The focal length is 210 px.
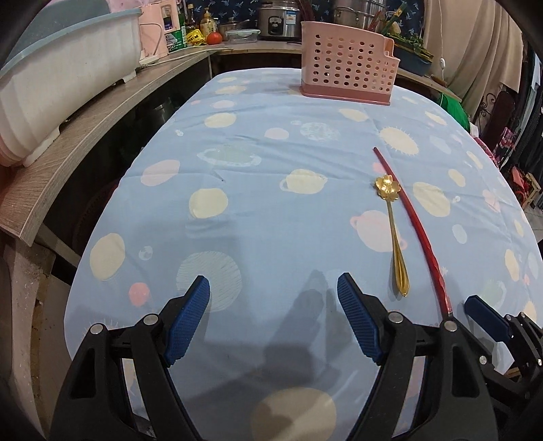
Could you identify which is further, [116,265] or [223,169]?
[223,169]

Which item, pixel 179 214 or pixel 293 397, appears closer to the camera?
pixel 293 397

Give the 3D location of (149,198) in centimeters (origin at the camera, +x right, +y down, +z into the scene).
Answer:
(-12.2, -2.1, 18.3)

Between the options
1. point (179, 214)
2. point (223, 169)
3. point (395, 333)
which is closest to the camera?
point (395, 333)

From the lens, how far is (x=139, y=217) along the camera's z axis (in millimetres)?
169

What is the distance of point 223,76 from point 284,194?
0.445 metres

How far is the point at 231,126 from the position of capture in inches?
10.05

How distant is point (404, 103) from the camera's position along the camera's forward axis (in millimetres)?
351

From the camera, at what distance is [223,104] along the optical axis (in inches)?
11.94

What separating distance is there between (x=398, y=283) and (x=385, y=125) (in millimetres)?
253

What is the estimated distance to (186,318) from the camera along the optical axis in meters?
0.082

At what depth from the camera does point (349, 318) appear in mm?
96

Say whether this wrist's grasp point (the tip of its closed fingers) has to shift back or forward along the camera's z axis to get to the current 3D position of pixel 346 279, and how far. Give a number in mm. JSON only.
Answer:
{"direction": "back", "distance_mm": 23}

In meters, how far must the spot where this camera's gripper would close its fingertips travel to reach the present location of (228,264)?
0.034

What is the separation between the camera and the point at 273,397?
0.298 feet

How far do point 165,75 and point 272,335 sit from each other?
17.04 inches

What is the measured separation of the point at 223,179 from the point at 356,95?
0.308m

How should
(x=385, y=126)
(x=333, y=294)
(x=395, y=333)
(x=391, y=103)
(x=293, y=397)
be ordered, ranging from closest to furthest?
1. (x=395, y=333)
2. (x=293, y=397)
3. (x=333, y=294)
4. (x=385, y=126)
5. (x=391, y=103)

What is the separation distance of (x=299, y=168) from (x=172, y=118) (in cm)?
24.6

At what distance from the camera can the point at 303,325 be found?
0.391 ft

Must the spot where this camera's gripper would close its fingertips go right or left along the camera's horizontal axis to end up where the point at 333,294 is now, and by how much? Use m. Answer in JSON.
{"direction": "right", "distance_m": 0.042}

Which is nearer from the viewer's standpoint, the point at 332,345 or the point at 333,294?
the point at 332,345

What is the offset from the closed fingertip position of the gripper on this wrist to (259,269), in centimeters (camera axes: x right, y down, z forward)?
(-0.9, 0.0, 1.2)

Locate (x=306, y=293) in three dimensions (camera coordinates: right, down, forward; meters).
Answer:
(0.023, 0.049, 0.132)

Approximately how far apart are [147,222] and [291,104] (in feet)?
0.886

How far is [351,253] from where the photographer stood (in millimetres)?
148

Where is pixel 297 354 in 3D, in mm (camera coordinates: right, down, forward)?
(16, 83, 108)
